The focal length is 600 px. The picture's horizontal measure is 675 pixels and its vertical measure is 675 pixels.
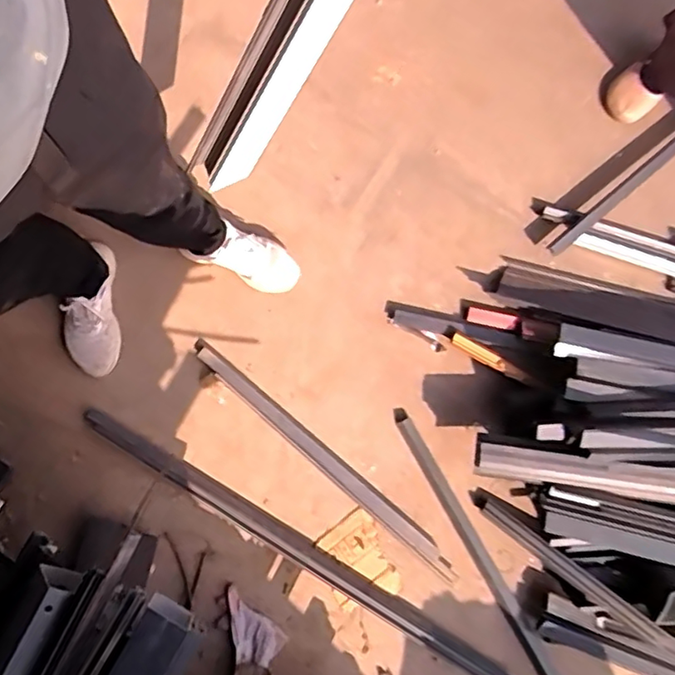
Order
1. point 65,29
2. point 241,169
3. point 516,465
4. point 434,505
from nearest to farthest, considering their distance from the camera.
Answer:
point 65,29
point 241,169
point 516,465
point 434,505

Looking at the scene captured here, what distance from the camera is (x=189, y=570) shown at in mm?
1290

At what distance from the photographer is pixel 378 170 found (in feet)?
4.822

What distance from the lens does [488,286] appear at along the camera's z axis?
4.674ft

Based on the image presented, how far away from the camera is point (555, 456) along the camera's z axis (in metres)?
1.235

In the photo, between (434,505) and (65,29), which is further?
(434,505)

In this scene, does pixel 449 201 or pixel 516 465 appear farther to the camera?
pixel 449 201

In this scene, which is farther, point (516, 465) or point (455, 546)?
point (455, 546)

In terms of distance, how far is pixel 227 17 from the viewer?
1.354m

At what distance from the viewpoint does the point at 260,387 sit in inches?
52.60

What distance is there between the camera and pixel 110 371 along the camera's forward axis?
1282 millimetres

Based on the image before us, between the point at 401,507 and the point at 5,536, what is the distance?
2.786 ft

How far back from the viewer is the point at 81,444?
50.69 inches

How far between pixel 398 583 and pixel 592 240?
89.0cm

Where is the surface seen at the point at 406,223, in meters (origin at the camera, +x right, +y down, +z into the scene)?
(0.160, -0.279, 1.455)

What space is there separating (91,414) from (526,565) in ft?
3.214

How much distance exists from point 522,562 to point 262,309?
0.771 metres

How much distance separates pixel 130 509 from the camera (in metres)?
1.278

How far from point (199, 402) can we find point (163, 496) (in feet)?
0.695

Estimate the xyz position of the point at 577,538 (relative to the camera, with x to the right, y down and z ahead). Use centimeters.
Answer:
(46.2, 38.7, 129.4)

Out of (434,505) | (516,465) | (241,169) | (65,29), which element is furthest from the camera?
(434,505)

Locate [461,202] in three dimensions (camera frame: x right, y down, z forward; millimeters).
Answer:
(295, -331, 1476)

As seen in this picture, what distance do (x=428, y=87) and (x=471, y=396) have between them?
0.784 metres
